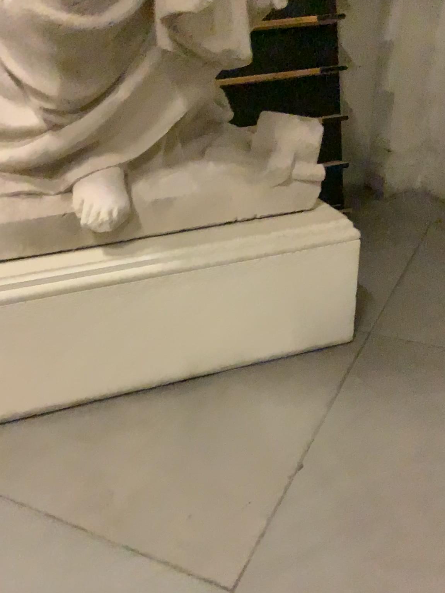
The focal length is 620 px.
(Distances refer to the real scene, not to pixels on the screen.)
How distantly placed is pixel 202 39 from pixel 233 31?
92 millimetres

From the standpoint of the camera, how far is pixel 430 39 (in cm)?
341

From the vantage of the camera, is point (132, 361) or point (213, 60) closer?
point (213, 60)

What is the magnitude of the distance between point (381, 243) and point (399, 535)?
6.25 feet

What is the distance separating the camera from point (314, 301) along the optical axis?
222 cm

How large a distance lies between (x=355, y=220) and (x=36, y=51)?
7.65ft

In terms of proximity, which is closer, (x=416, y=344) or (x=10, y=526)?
(x=10, y=526)

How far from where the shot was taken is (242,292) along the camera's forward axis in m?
2.11

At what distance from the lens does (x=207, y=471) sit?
5.84 ft

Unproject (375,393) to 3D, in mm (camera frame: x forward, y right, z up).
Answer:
(2066, 511, -325)

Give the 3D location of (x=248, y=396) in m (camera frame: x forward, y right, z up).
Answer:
(2.09, 0.09, -0.34)

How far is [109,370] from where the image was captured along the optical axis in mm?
2062

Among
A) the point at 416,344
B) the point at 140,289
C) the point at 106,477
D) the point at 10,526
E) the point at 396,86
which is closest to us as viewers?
the point at 10,526

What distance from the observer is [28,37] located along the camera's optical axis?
1.55 metres

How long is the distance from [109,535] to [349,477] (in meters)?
0.68

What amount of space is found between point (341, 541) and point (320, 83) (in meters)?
2.56

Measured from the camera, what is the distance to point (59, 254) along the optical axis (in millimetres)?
1954

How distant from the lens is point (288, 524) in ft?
5.22

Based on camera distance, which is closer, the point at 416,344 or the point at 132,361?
the point at 132,361

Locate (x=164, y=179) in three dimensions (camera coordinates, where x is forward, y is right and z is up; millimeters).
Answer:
(2023, -192, 385)

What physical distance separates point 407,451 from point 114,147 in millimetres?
1257

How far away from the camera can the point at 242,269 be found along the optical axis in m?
2.07

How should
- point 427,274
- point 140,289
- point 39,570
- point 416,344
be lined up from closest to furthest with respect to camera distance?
1. point 39,570
2. point 140,289
3. point 416,344
4. point 427,274
